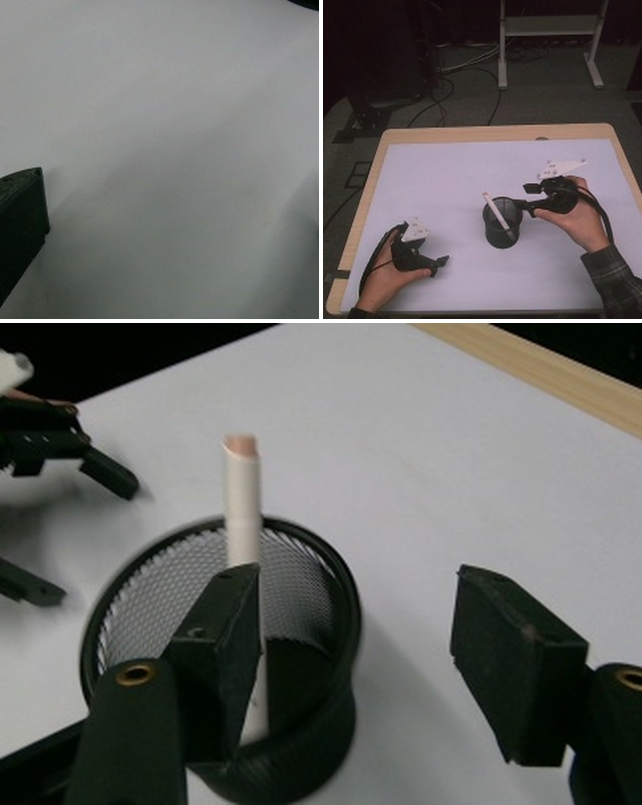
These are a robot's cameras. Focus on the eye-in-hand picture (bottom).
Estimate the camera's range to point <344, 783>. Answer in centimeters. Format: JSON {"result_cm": 19.7}
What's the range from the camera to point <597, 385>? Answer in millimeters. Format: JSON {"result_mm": 370}
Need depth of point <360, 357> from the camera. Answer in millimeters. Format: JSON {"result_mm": 406}
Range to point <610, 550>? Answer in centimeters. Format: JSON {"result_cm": 26.2}
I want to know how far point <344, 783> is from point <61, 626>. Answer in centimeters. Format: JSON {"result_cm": 18.6}
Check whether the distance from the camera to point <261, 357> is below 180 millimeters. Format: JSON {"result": false}
